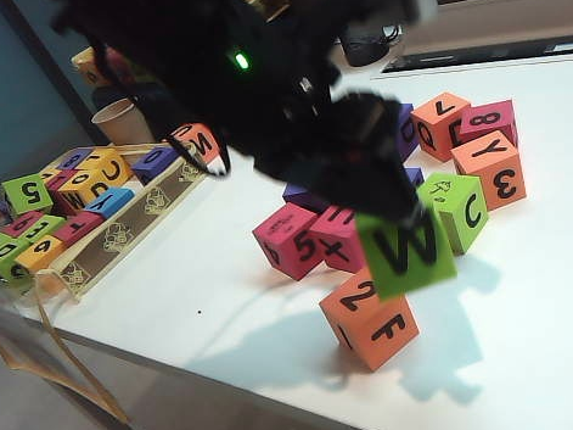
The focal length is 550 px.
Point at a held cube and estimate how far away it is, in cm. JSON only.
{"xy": [406, 255], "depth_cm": 33.8}
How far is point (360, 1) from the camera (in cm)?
27.5
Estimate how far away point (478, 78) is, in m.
0.746
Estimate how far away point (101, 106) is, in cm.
98.4
